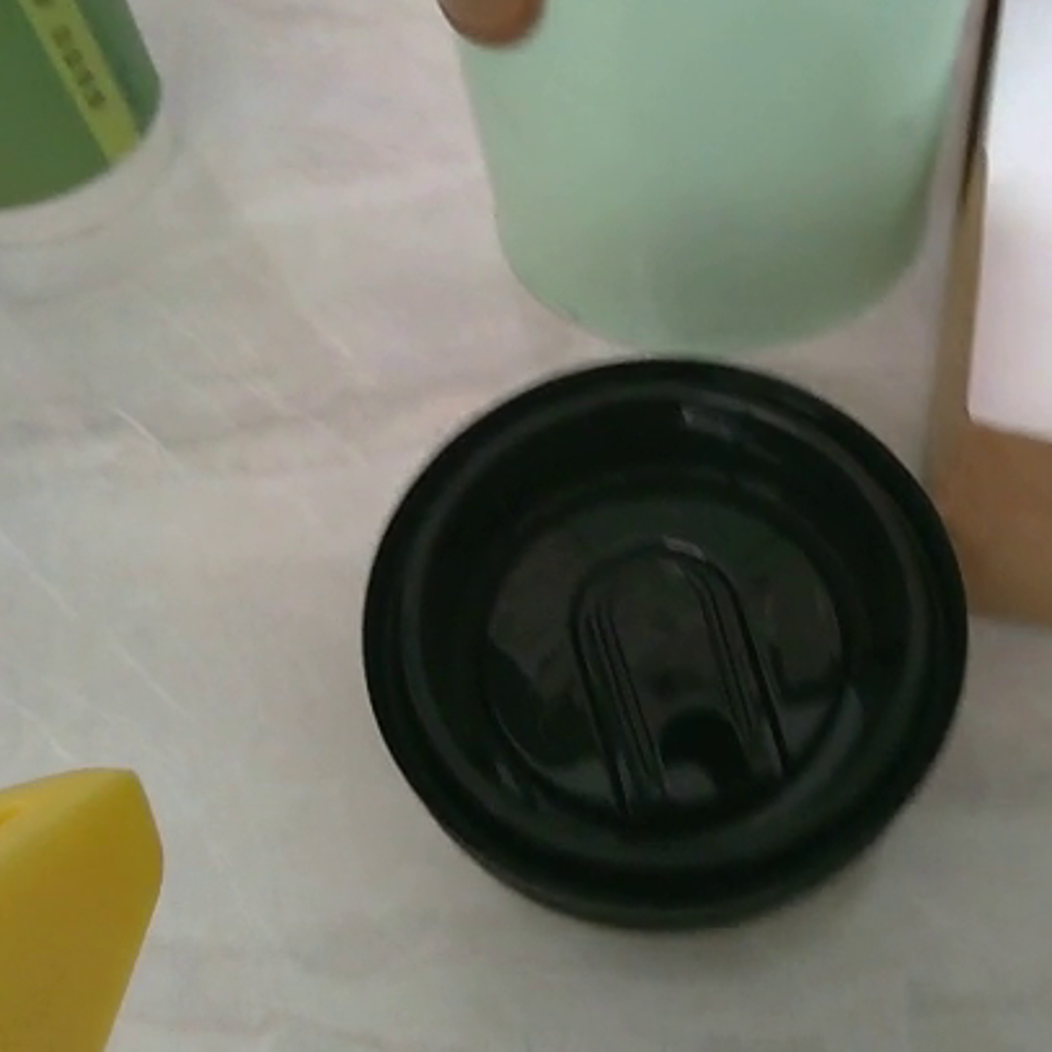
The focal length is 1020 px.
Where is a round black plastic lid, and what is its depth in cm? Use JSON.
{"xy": [665, 613], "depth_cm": 16.6}
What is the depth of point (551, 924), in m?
0.16
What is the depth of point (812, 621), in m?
0.16
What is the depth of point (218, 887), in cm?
16.6
